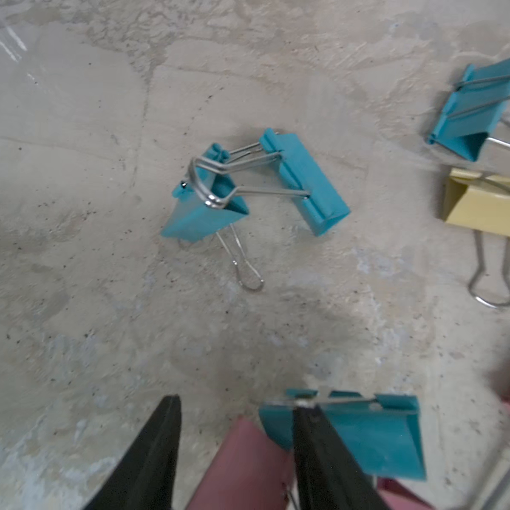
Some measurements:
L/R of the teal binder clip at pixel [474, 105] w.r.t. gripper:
right
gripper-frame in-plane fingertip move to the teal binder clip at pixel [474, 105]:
right: 118 mm, up: 83 mm
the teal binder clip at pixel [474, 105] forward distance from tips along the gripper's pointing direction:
95 mm
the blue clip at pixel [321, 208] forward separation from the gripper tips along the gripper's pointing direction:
54 mm
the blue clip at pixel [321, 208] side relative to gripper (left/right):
right
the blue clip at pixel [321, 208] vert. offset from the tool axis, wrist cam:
up: 47 mm
